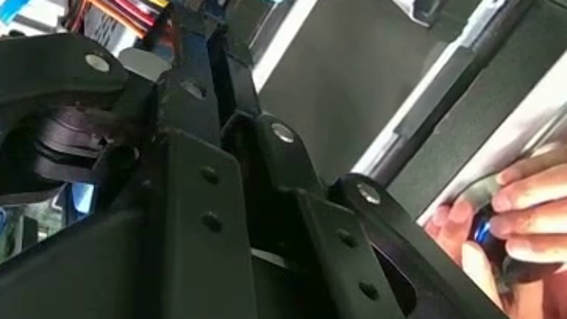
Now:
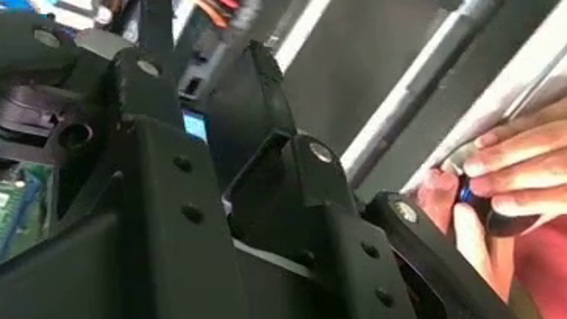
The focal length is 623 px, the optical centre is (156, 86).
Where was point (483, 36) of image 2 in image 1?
[487, 72]
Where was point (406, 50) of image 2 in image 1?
[398, 86]
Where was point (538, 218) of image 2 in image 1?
[560, 266]
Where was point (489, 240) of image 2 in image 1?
[508, 285]
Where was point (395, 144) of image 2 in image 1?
hidden
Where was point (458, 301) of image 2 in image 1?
on the gripper
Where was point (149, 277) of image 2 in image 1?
on the gripper
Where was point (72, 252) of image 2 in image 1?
on the gripper
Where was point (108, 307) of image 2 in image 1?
on the gripper
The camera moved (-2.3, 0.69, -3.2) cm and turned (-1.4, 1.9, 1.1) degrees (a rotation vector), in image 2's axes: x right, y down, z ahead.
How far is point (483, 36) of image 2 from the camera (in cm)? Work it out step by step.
In image 1: (487, 72)
Lens distortion: small
With the camera's turn undone = (487, 72) rotated by (1.4, -1.9, -1.1) degrees = (461, 51)
Shift in x = 461 − 483 = -22 px
Pixels from centre = 461 − 156 = 305 px
Depth = (focal length × move right − pixels from centre × move ahead) ÷ shift = (623 × (-2.3) − 305 × (-3.2)) ÷ (-22) = (-1432.9 − (-976)) ÷ (-22) = -456.9 ÷ (-22) = 20.8 cm
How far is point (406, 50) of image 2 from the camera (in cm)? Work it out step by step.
In image 1: (398, 86)
Lens distortion: small
With the camera's turn undone = (398, 86) rotated by (1.4, -1.9, -1.1) degrees = (374, 66)
Shift in x = 374 − 406 = -32 px
Pixels from centre = 374 − 156 = 218 px
Depth = (focal length × move right − pixels from centre × move ahead) ÷ shift = (623 × (-2.3) − 218 × (-3.2)) ÷ (-32) = (-1432.9 − (-697.6)) ÷ (-32) = -735.3 ÷ (-32) = 23.0 cm
